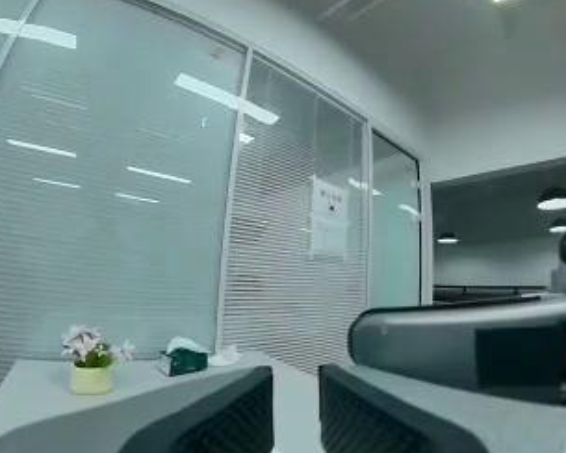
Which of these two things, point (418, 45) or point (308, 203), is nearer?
point (308, 203)

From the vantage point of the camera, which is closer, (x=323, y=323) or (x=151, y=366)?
(x=151, y=366)

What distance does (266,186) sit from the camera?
4.513ft

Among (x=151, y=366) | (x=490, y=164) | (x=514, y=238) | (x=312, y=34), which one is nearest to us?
(x=151, y=366)

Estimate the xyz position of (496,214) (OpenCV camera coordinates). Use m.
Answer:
(3.325, -0.185, 3.743)

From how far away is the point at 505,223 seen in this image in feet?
11.917

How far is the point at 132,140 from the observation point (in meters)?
1.007

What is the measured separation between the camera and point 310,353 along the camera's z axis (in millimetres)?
1447

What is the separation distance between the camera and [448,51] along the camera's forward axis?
2.243m

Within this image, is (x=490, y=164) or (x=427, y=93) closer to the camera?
(x=490, y=164)

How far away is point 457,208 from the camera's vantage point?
427.8 cm

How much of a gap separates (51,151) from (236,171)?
0.767 metres

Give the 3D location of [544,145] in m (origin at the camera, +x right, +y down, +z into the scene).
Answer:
(2.012, -0.622, 1.640)

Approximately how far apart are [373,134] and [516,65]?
1.527 m

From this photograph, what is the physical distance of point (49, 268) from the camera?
0.800 metres

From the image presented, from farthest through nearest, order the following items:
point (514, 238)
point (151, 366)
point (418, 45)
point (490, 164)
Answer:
point (514, 238)
point (418, 45)
point (490, 164)
point (151, 366)

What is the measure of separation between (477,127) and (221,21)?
220.9 cm

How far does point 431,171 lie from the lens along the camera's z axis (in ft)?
7.905

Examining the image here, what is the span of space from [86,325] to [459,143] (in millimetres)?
2878

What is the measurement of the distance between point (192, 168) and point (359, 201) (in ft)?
3.624

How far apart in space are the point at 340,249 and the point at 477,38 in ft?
7.936

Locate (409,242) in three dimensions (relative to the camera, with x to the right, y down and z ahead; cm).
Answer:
(105.0, 13.3, 221.3)

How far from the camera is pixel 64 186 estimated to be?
33.43 inches
